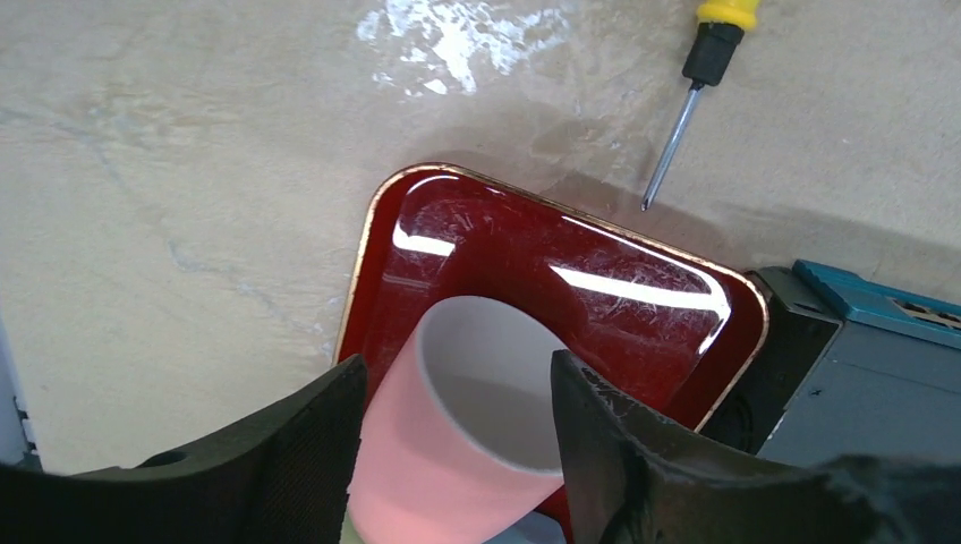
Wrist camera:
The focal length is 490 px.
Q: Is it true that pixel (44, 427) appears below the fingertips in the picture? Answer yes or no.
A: Yes
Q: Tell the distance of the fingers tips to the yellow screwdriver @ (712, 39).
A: 13.0 cm
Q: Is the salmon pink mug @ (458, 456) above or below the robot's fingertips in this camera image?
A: Below
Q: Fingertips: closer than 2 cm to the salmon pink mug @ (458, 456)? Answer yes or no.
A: No
